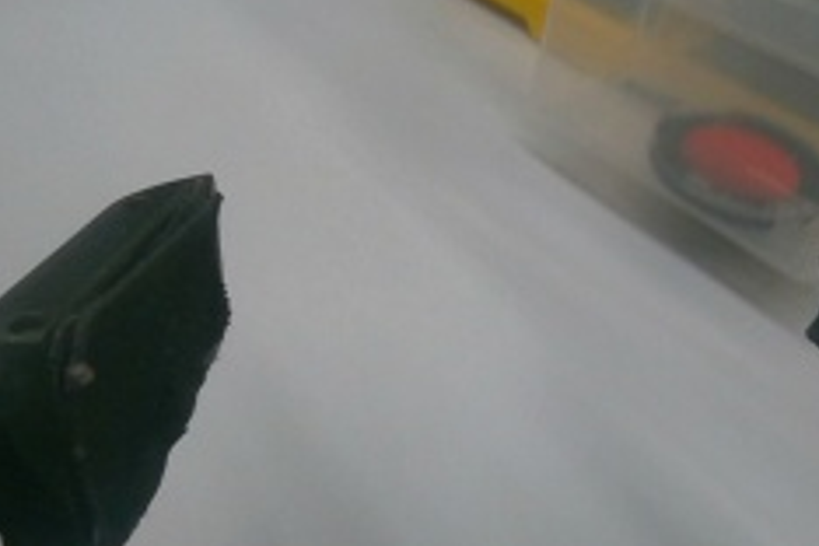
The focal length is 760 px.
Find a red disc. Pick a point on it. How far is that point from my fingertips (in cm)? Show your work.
Where the fingertips would meet: pixel (506, 235), depth ≈ 11.2 cm
Red disc: pixel (740, 159), depth ≈ 22.7 cm
Ahead = object depth − fingertip depth = 22.7 − 11.2 = 11.5 cm
Right of the fingertips ≈ 7.9 cm
Down from the fingertips ≈ -1.4 cm
Distance = √(ahead² + right² + down²) = √(11.5² + 7.9² + (-1.4)²) = 14.0 cm
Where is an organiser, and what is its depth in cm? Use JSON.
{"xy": [764, 29], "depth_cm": 19.5}
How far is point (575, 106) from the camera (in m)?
0.263
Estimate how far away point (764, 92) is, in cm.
21.2
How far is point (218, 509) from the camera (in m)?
0.172
